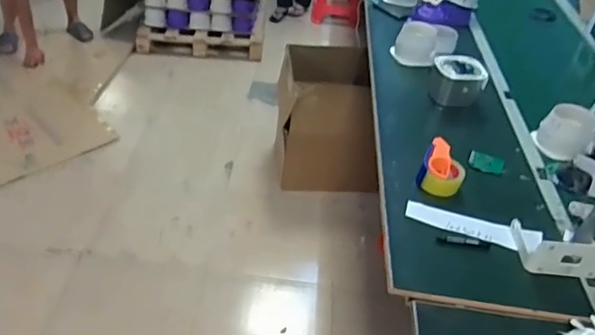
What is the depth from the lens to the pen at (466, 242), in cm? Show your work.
Edges: (436, 238), (490, 244)
Real size parallel to the image plane ≈ 11.9 cm
Apparent size = √((490 - 436)² + (244 - 238)²) = 54 px
Focal length ≈ 520 px
Depth = focal length · real size / apparent size = 520 · 11.9 / 54 = 114.6 cm
